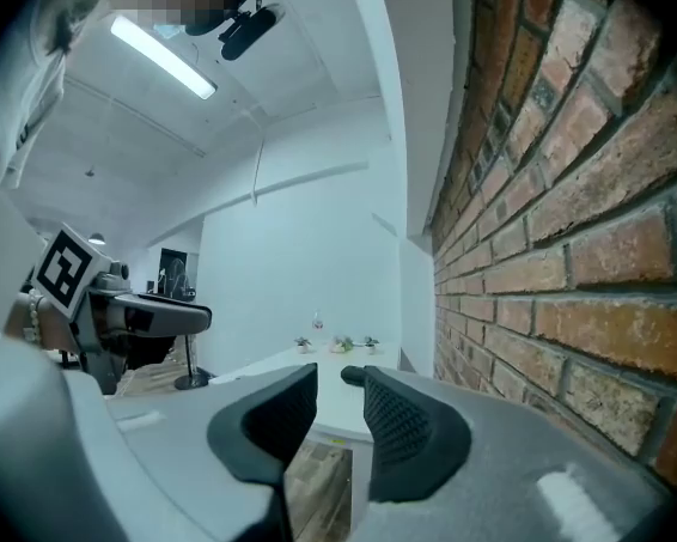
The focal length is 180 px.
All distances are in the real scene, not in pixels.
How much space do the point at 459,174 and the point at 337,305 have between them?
109.8 cm

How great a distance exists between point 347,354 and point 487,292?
0.722 m

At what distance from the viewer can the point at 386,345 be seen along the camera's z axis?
101.0 centimetres

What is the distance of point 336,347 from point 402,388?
885 millimetres

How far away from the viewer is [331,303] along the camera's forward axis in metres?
1.330

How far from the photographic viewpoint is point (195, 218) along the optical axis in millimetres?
2141

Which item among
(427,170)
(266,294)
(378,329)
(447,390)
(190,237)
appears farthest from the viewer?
(190,237)

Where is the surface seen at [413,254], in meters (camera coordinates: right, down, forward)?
(0.453, -0.104, 1.041)

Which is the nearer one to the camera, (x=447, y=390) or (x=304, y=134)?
(x=447, y=390)

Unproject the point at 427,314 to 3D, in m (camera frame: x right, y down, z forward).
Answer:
(0.519, 0.249, 0.962)

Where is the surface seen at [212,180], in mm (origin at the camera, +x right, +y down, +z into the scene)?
(-1771, -1289, 2097)

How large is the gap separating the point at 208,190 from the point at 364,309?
8.369 ft

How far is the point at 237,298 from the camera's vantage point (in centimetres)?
166.6

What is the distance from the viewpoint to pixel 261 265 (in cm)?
161.5

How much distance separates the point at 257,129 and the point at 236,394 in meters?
2.887

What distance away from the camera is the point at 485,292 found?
0.325m

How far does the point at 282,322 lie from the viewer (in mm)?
1452

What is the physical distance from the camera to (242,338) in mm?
1585

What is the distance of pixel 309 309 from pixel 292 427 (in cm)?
135.2

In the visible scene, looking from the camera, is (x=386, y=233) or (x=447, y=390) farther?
(x=386, y=233)

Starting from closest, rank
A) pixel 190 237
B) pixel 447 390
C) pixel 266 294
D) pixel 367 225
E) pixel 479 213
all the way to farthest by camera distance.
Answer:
pixel 447 390 → pixel 479 213 → pixel 367 225 → pixel 266 294 → pixel 190 237

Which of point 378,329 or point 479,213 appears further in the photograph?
point 378,329

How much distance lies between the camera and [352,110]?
1485 mm
